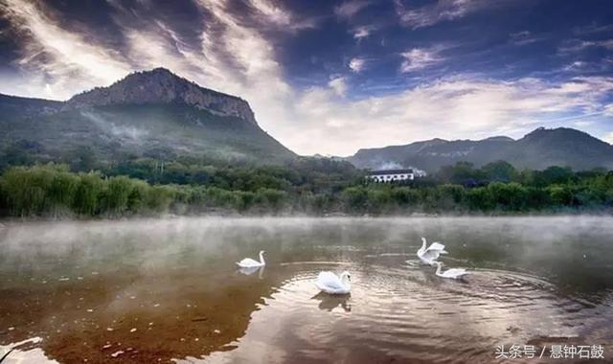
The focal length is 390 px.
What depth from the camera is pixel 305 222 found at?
6022 cm

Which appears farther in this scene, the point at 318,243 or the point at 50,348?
the point at 318,243

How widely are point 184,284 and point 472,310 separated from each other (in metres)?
9.37

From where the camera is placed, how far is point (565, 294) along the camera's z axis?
40.0 feet

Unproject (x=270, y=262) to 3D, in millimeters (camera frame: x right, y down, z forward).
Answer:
(-1741, 3923, 19109)

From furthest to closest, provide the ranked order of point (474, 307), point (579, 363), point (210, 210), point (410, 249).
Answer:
1. point (210, 210)
2. point (410, 249)
3. point (474, 307)
4. point (579, 363)

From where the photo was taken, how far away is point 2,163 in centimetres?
7144

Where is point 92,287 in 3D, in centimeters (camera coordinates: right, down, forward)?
(-719, 356, 1324)

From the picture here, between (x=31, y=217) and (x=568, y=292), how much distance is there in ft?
165

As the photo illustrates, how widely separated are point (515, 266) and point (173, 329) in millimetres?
14633

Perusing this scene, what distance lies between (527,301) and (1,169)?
7630 centimetres

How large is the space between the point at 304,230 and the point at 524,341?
115 feet

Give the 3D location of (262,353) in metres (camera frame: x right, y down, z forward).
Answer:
(-0.85, 3.34, 7.67)

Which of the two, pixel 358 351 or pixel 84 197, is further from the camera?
pixel 84 197

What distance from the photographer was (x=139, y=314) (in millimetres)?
10047

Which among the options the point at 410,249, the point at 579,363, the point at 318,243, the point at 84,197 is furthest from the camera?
the point at 84,197

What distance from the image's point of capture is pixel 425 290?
1272 centimetres

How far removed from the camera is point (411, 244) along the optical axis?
1048 inches

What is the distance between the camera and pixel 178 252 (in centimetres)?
2350

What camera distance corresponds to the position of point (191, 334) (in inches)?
338

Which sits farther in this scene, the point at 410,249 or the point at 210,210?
the point at 210,210

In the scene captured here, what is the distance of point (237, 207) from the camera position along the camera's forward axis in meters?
74.1

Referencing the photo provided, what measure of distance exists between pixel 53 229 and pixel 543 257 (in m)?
42.2
